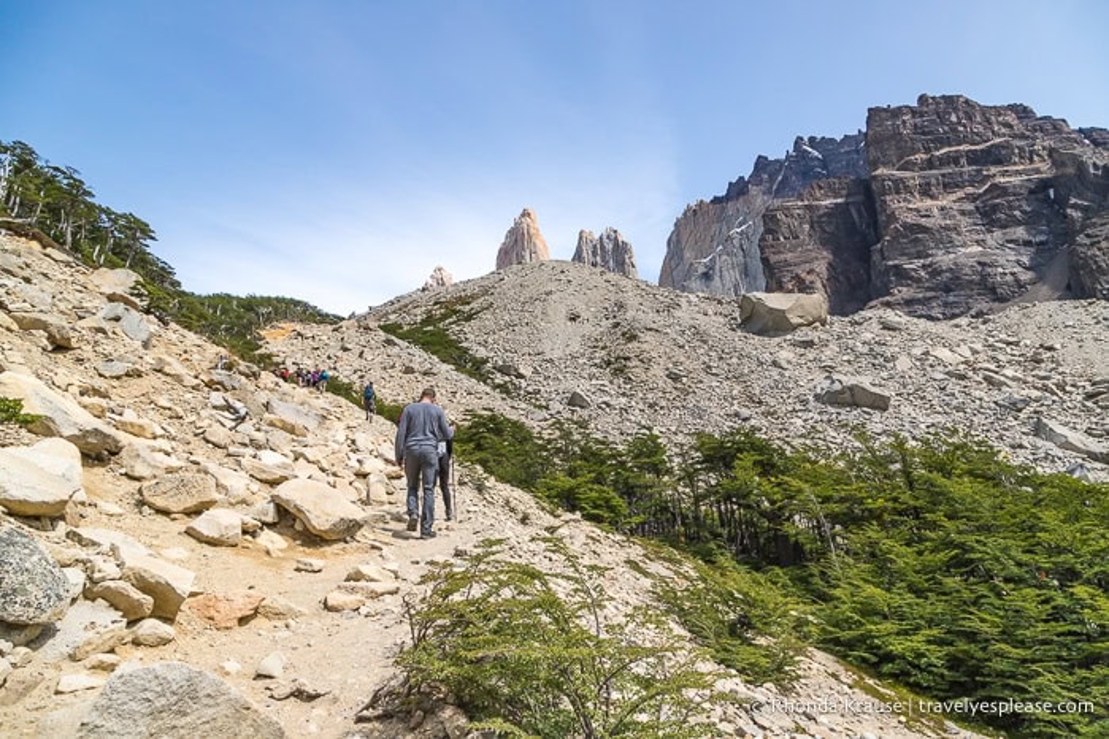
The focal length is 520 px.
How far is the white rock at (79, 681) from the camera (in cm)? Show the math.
Edges: (55, 687), (105, 678)
Real size ≈ 28.7 cm
Size in pixels = sqrt((105 - 55)^2 + (687 - 678)^2) = 51 px
Depth = focal length * real size / size in pixels = 520 * 28.7 / 51 = 292.6 cm
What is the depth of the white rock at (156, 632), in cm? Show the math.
Edges: (131, 632), (175, 632)
Real size ≈ 30.8 cm
Size in pixels = 175 - 131 = 44 px
Depth = focal length * real size / size in pixels = 520 * 30.8 / 44 = 364.0 cm
